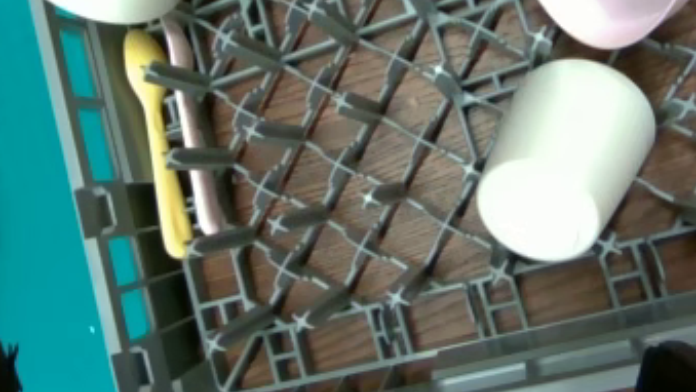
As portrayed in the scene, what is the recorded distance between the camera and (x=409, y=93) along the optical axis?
0.423 m

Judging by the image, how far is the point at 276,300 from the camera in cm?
44.0

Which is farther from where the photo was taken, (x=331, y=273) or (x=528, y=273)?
(x=331, y=273)

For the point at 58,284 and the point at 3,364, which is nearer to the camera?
the point at 3,364

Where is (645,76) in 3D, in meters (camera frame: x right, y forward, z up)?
(0.172, 0.385, 0.069)

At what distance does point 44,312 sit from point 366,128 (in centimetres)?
28.5

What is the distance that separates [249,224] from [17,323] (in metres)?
0.213

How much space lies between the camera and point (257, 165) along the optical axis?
0.446 m

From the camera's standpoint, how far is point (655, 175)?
38.9cm

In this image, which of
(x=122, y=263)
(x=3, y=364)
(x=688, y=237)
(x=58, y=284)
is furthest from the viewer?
(x=58, y=284)

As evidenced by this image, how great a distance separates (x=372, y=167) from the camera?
0.432m

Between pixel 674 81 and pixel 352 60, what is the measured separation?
0.628 ft

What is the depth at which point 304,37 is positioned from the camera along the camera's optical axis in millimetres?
436

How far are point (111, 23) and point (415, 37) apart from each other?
0.200 metres

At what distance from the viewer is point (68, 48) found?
42.1 centimetres

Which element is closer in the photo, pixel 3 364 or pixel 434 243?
pixel 3 364

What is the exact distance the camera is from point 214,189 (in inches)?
16.98

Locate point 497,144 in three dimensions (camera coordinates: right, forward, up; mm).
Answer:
(73, 327, 26)

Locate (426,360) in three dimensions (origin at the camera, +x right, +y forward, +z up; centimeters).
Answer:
(4.7, 42.2, -10.0)

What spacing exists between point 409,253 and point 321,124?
0.101m

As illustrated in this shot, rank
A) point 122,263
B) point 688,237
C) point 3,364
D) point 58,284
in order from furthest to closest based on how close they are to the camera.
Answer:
point 58,284 → point 122,263 → point 688,237 → point 3,364

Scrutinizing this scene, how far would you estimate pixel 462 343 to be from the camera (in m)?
0.418
